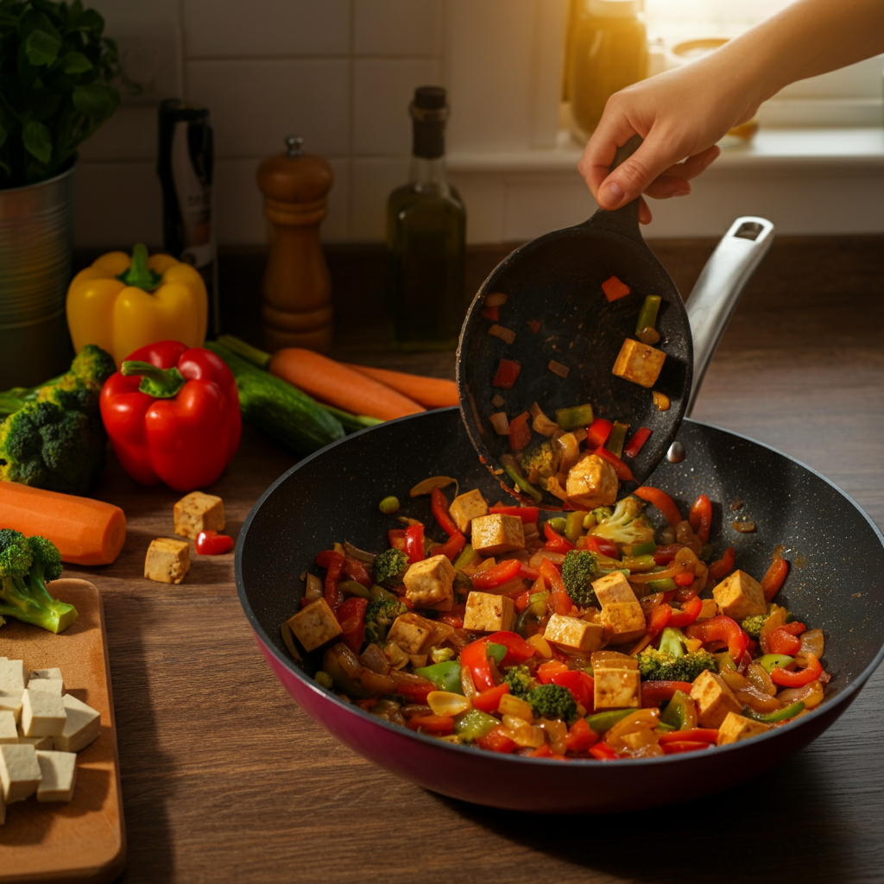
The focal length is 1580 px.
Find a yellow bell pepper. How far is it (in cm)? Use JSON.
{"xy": [136, 303], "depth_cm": 112.1}
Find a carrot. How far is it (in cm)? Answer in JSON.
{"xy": [339, 383], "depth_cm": 115.4}
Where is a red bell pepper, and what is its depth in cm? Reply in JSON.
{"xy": [173, 414], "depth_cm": 104.6}
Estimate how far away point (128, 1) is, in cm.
116.4
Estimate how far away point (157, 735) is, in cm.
88.1
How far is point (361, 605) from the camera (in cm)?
93.9
